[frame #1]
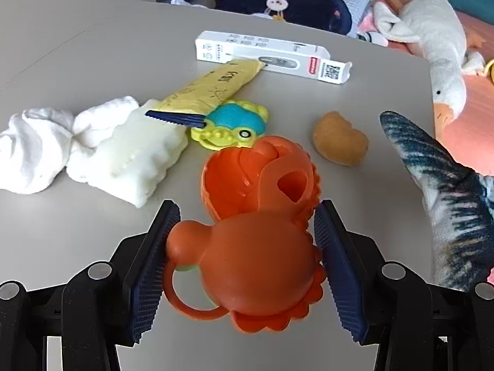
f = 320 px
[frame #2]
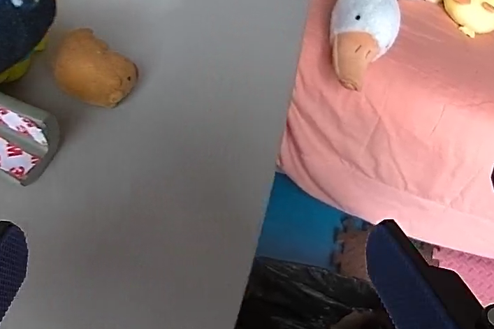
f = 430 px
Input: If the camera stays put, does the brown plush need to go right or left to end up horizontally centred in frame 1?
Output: Left
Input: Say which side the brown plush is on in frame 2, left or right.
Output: Left
